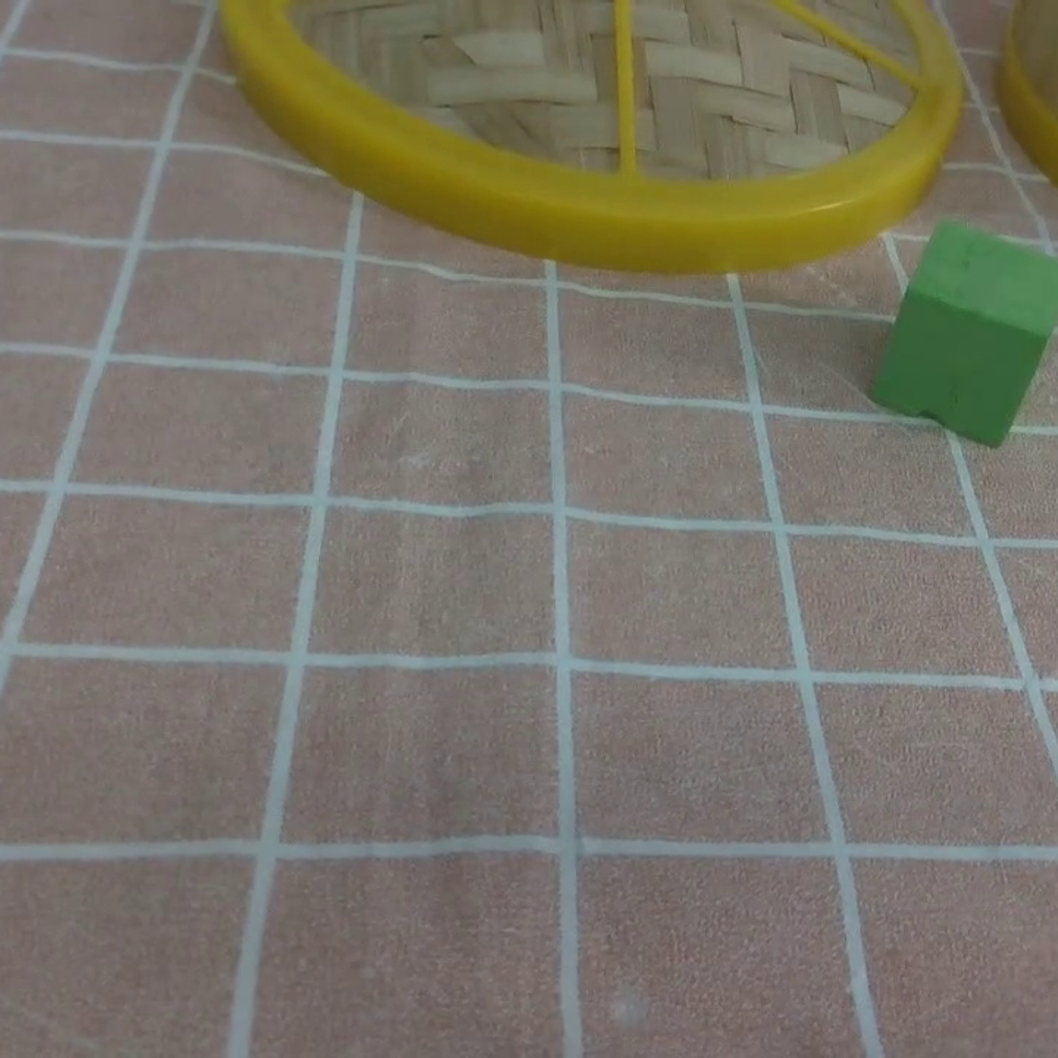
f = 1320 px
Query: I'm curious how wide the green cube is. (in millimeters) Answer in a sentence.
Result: A gripper closing on the green cube needs an opening of about 34 mm.
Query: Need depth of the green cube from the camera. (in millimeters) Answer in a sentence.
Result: The picture puts the green cube at a depth of 308 mm.
